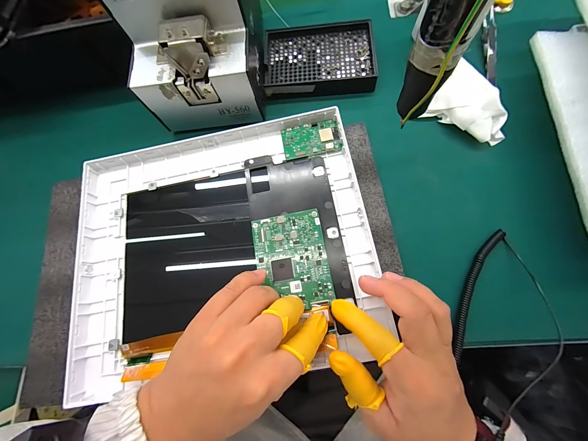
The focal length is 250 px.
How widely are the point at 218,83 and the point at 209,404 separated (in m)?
0.271

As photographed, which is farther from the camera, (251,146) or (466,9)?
(251,146)

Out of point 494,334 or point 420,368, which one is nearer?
point 420,368

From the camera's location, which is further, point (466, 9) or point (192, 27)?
point (192, 27)

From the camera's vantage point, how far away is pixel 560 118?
0.234 metres

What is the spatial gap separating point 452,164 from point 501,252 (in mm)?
103

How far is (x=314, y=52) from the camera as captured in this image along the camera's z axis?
0.319 metres

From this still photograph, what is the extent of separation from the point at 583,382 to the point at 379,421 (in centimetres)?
53.4

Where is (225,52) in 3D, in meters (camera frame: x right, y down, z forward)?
(-0.067, -0.166, 0.245)

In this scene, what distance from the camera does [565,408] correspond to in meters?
0.449

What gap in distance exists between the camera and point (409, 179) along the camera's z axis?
0.901 feet

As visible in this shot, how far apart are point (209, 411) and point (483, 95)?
1.234ft

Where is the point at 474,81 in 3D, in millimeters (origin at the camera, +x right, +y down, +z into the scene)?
(196, -151, 270)

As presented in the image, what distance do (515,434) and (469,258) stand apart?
13.7cm

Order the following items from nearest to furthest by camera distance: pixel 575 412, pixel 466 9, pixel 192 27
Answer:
pixel 466 9, pixel 192 27, pixel 575 412

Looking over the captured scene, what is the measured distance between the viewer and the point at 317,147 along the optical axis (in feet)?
0.905

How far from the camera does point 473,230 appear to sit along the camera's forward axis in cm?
26.0

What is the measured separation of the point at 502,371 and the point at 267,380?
60.5 cm

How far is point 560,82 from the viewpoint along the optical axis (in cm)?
23.9

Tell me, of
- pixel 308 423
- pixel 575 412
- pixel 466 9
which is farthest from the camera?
pixel 575 412

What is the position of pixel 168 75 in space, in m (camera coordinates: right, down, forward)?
(-0.124, -0.143, 0.245)

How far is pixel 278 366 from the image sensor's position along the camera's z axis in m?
0.159

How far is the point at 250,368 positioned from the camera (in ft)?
0.500
